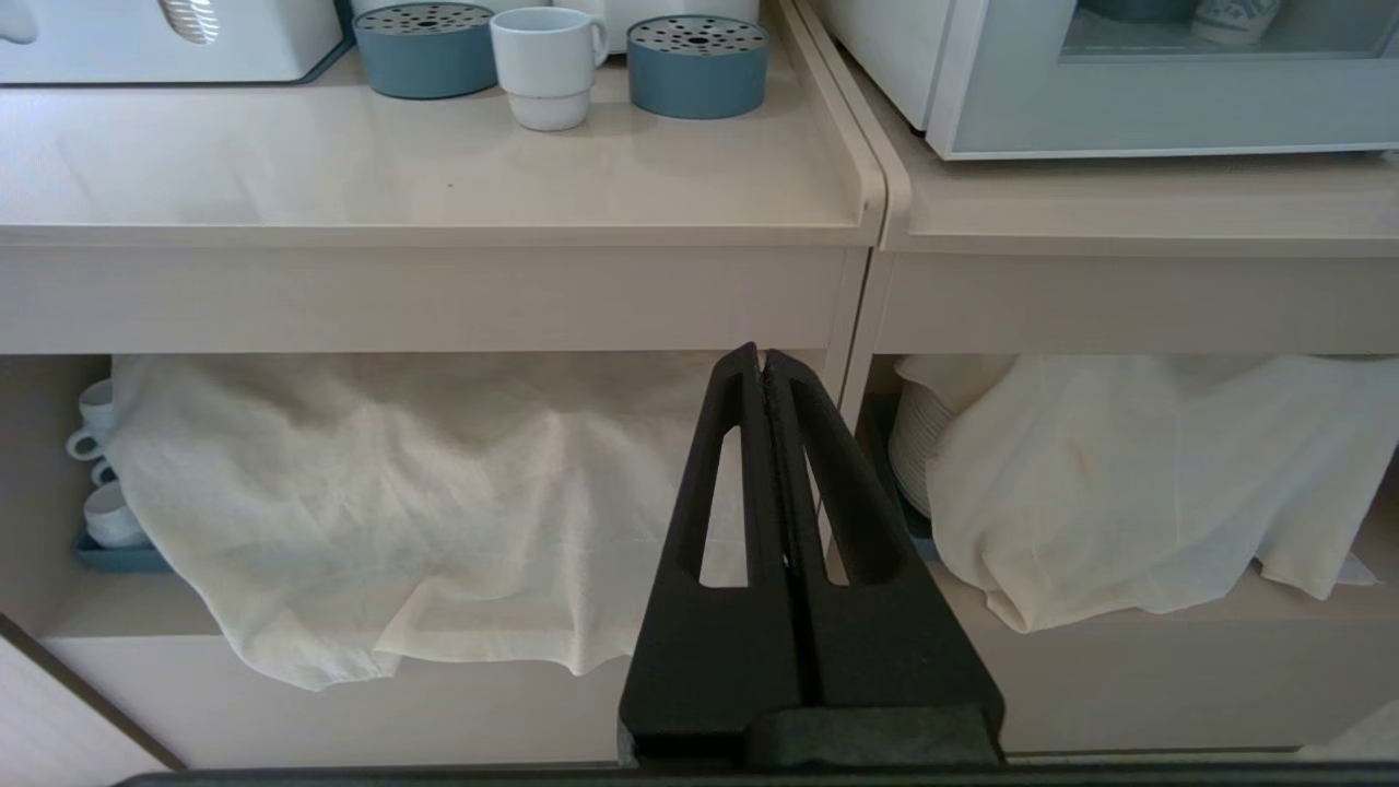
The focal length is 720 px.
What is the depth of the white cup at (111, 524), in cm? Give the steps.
Real size ≈ 7.1 cm
Edges: (95, 491), (124, 548)
Apparent size = √((124 − 95)² + (548 − 491)²) = 64 px
Distance from the camera = focal length × real size / apparent size = 720 × 7.1 / 64 = 79.9 cm
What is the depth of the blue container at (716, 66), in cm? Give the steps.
Real size ≈ 11.0 cm
Edges: (629, 66), (766, 66)
Apparent size = 766 − 629 = 137 px
Distance from the camera = focal length × real size / apparent size = 720 × 11.0 / 137 = 57.8 cm
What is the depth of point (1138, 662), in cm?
86.1
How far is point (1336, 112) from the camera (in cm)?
50.6
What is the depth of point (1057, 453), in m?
0.731
